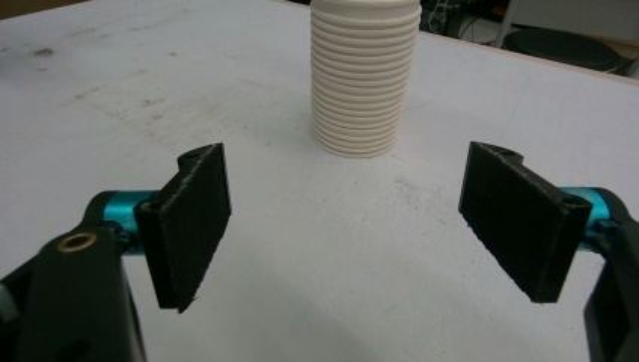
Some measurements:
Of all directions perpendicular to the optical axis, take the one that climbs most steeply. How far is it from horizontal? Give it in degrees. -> 47 degrees
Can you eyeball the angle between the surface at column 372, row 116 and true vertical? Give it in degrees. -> 3 degrees
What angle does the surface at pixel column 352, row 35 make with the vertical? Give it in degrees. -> 1 degree
